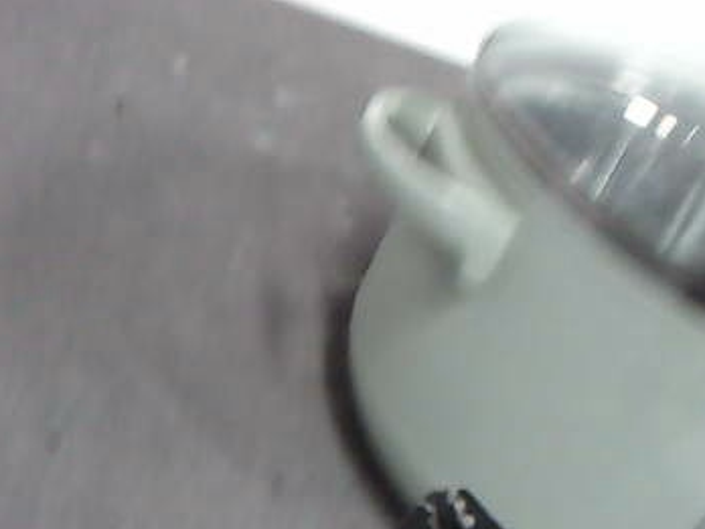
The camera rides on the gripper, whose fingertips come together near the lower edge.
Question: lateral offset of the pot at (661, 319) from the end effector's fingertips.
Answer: 56 mm to the right

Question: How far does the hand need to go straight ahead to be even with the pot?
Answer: 113 mm

